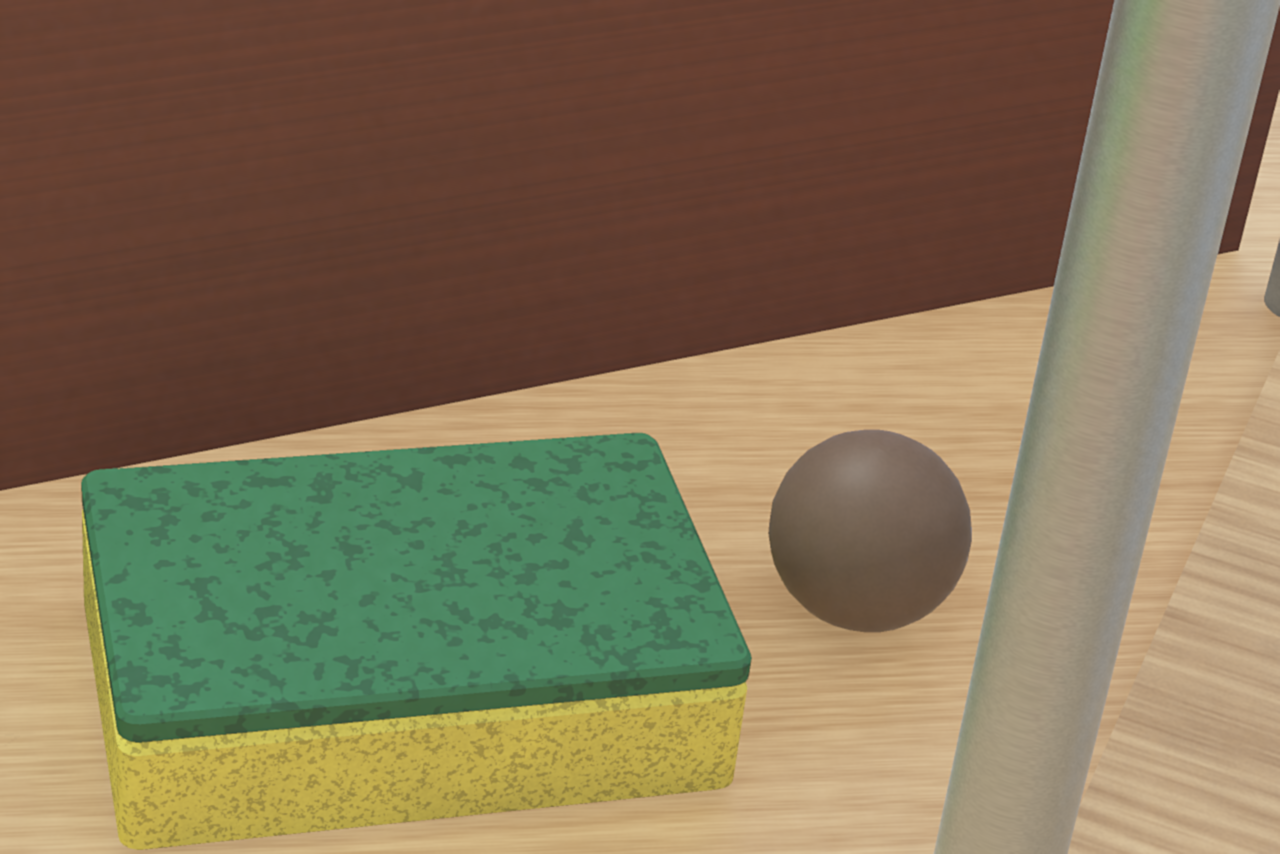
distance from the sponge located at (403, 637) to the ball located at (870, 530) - 95 mm.
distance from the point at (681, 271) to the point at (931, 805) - 151 mm.
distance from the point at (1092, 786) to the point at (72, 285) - 218 mm.
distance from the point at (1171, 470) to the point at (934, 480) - 97 mm.
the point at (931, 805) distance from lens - 510 mm.
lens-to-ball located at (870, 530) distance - 525 mm.
